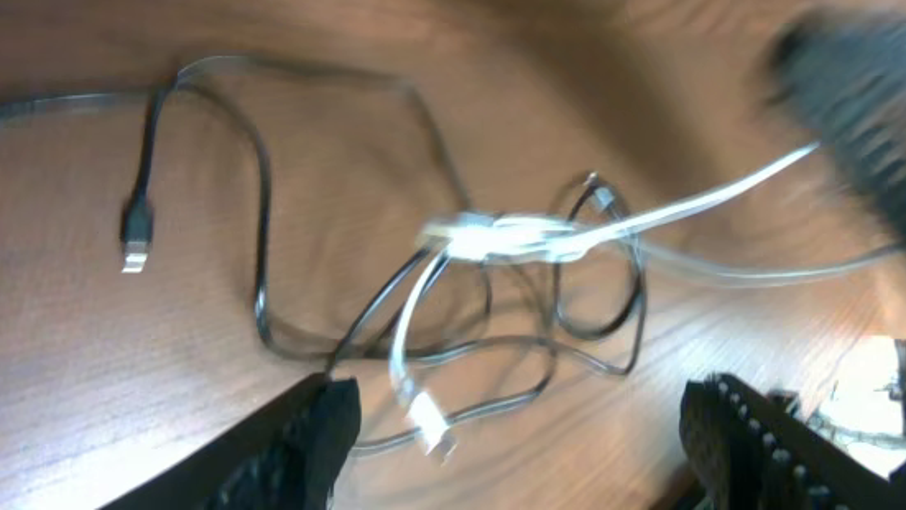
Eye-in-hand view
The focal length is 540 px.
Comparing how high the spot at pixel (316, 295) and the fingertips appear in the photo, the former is higher.
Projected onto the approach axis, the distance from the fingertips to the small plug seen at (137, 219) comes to 12.8 cm.
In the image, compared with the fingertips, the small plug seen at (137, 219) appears higher.
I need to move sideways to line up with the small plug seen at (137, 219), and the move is 16.3 cm to the left.
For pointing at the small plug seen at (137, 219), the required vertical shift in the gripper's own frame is down.
